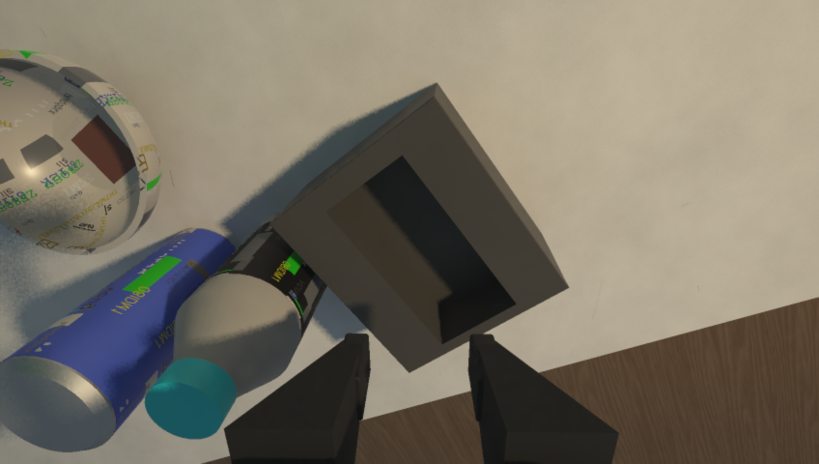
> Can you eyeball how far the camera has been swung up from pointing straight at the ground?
~25 deg
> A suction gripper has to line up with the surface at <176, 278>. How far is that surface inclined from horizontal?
~90 deg
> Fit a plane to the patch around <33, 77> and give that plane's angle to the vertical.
~38 deg
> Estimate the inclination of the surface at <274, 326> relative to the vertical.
~30 deg
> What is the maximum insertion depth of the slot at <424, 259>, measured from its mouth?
~3 centimeters
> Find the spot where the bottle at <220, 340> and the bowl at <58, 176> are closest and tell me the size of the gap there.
~5 centimeters
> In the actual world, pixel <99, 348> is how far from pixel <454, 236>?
~18 centimeters
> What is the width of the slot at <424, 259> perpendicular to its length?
~5 centimeters
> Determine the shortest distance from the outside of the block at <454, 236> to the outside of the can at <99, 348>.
~7 centimeters
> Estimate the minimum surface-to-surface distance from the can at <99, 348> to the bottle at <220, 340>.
~1 centimeter
